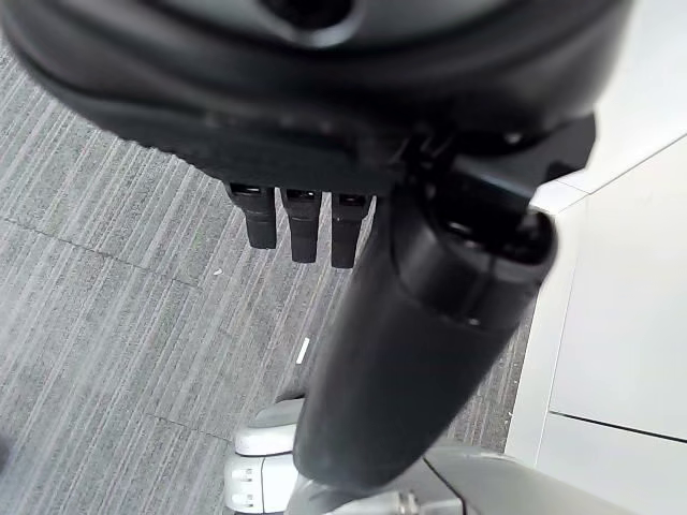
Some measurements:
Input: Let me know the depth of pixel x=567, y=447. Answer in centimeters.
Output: Depth: 48.6 centimeters.
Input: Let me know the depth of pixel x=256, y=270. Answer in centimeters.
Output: Depth: 66.6 centimeters.
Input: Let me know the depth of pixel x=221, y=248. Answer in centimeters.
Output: Depth: 66.8 centimeters.
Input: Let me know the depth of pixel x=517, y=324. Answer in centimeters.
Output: Depth: 6.3 centimeters.
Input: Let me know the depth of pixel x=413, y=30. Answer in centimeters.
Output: Depth: 4.5 centimeters.
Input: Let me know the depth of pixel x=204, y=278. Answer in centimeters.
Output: Depth: 65.4 centimeters.
